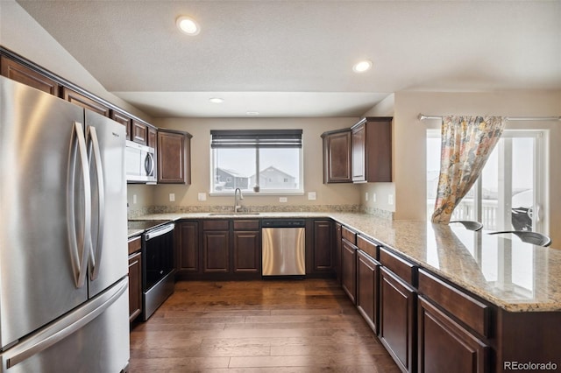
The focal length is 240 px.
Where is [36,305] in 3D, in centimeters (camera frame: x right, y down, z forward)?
(-109, 53, 108)

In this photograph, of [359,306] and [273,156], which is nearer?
[359,306]

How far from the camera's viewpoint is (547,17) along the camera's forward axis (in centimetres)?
192

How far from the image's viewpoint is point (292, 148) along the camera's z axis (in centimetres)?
407

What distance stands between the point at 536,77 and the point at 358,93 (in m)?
1.88

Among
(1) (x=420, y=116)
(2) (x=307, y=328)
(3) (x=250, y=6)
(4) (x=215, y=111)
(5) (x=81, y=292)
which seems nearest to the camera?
(5) (x=81, y=292)

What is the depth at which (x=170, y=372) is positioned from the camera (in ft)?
5.74

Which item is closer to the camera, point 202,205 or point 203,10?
point 203,10

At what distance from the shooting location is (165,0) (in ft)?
5.99

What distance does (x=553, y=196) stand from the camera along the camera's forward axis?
114 inches

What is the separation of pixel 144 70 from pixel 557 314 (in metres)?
3.34

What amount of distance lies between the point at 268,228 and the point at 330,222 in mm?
884

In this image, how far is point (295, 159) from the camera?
4113 mm

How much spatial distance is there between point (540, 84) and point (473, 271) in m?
3.02

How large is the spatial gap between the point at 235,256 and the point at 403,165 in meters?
2.48

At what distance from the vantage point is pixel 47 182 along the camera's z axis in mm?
1135

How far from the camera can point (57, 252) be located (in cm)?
117

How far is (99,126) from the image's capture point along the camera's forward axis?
1.45m

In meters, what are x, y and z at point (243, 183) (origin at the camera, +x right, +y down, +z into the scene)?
(-0.63, -0.05, 4.10)

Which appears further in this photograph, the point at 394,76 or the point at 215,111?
the point at 215,111

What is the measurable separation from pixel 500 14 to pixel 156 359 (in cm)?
380

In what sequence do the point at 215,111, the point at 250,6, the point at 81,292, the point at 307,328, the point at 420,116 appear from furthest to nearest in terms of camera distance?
the point at 215,111, the point at 420,116, the point at 307,328, the point at 250,6, the point at 81,292

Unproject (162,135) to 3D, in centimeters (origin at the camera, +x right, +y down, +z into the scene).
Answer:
(-168, -73, 346)
